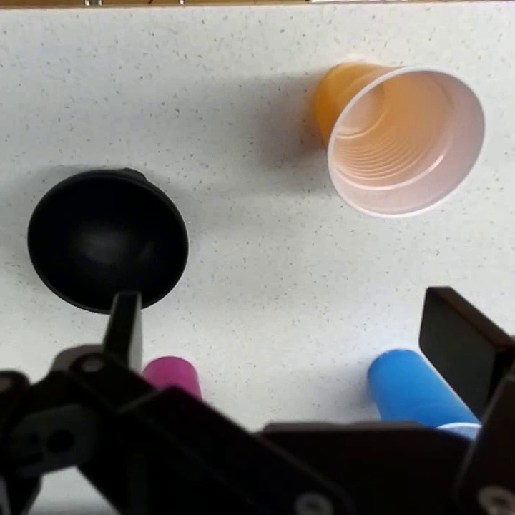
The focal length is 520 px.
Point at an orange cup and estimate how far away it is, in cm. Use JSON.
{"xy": [399, 115], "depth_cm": 38.0}
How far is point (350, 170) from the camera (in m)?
0.367
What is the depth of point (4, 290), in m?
0.489
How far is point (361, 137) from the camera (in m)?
0.408
